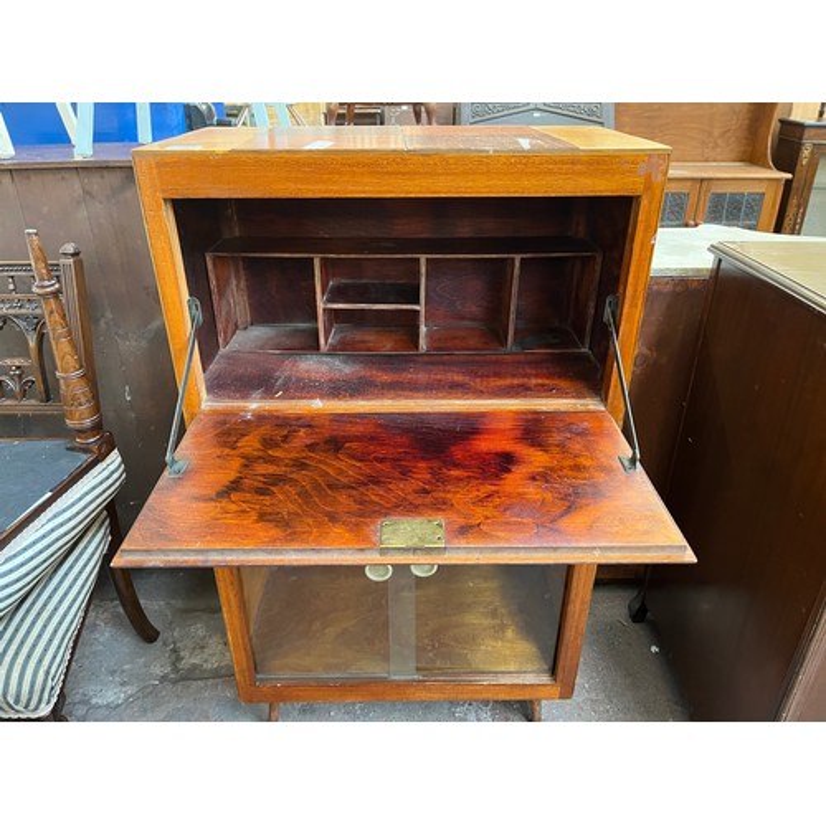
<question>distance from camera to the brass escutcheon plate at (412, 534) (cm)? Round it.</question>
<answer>~114cm.</answer>
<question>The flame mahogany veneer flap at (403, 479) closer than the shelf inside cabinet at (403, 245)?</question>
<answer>Yes.</answer>
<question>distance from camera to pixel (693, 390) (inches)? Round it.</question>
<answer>~63in.</answer>
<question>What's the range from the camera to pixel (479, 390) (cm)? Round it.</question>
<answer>~142cm.</answer>
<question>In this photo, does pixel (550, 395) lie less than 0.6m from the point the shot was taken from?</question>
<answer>No.</answer>
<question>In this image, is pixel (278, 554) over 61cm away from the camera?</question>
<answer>Yes.</answer>
